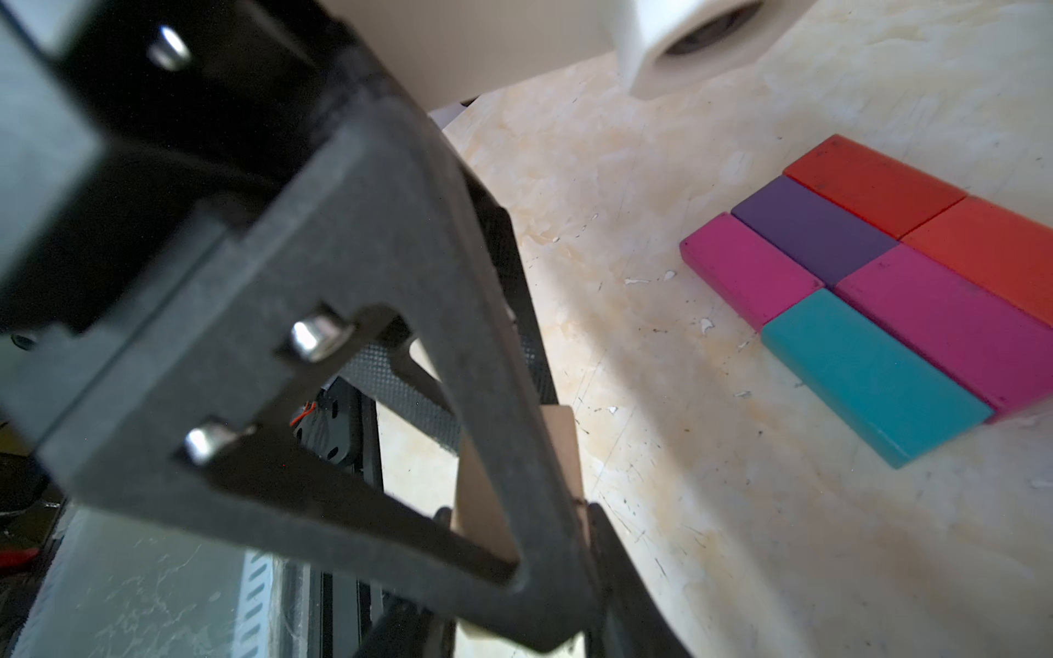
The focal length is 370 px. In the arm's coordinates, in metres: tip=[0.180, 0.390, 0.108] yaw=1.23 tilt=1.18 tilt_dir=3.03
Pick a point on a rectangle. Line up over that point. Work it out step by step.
Rectangle: at (897, 401)
Going straight down, the gripper lands at: (515, 526)
Error right in the picture ≈ 0.109 m
Error up in the picture ≈ 0.039 m
Picture right, in the arm's axes = (cos(yaw), sin(yaw)) = (cos(1.23), sin(1.23)) = (0.334, 0.942)
Picture up, in the arm's axes = (-sin(yaw), cos(yaw)) = (-0.942, 0.334)
Move = error right * picture right + error up * picture up = 0.109 * (0.334, 0.942) + 0.039 * (-0.942, 0.334) = (0.000, 0.116) m
Goal = tip + move = (0.180, 0.390) + (0.000, 0.116) = (0.180, 0.506) m
Length of the move = sqrt(0.000^2 + 0.116^2) = 0.116 m
Lined up before the move (within 0.02 m)? 0.116 >= 0.02, so no
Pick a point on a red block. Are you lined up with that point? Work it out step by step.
Red block: at (883, 190)
Going straight down, the gripper lands at: (515, 526)
Error right in the picture ≈ 0.144 m
Error up in the picture ≈ 0.122 m
Picture right, in the arm's axes = (cos(yaw), sin(yaw)) = (cos(1.23), sin(1.23)) = (0.334, 0.942)
Picture up, in the arm's axes = (-sin(yaw), cos(yaw)) = (-0.942, 0.334)
Move = error right * picture right + error up * picture up = 0.144 * (0.334, 0.942) + 0.122 * (-0.942, 0.334) = (-0.067, 0.176) m
Goal = tip + move = (0.180, 0.390) + (-0.067, 0.176) = (0.113, 0.566) m
Length of the move = sqrt((-0.067)^2 + 0.176^2) = 0.188 m
Lined up (within 0.02 m)? 0.188 >= 0.02, so no
